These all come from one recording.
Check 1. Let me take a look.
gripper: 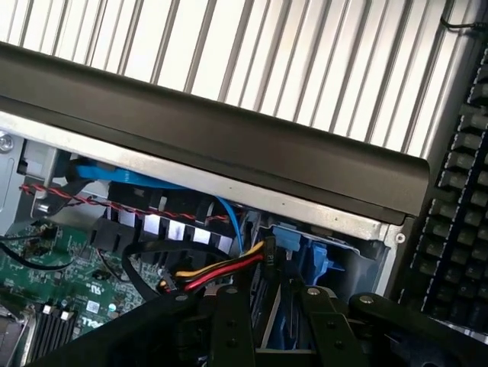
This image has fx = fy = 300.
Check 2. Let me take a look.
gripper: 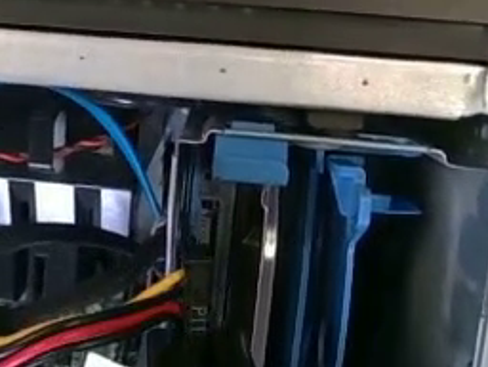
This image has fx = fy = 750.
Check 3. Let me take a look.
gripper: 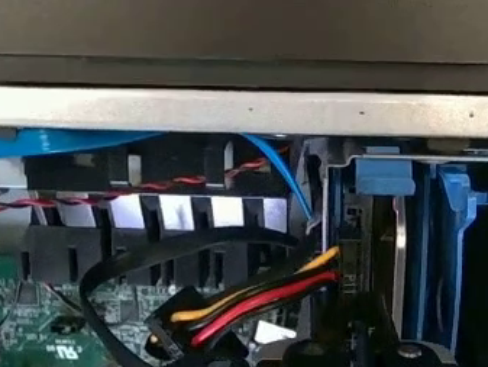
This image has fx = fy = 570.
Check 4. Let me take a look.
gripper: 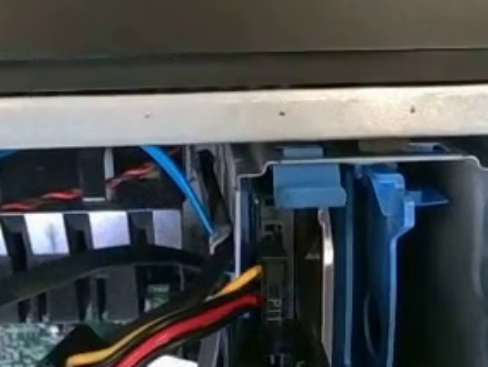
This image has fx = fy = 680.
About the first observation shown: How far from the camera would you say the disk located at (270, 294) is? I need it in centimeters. 17.6
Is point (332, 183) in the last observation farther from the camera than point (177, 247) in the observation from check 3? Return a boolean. False
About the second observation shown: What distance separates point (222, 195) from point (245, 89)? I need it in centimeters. 3.2
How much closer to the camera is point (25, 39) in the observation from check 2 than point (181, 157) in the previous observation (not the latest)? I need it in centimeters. 7.3
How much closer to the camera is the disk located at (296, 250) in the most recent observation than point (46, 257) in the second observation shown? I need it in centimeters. 6.5
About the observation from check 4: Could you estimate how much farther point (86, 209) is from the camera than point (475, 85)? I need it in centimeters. 6.8
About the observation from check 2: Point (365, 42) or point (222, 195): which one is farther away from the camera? point (222, 195)
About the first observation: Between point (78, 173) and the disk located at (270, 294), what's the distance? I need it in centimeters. 14.2
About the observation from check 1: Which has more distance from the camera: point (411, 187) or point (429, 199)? point (429, 199)
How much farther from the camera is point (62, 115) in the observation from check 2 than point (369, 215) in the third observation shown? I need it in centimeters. 4.6
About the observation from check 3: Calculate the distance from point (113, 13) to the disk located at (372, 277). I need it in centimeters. 10.5
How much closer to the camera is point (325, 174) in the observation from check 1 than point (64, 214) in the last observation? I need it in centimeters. 6.3
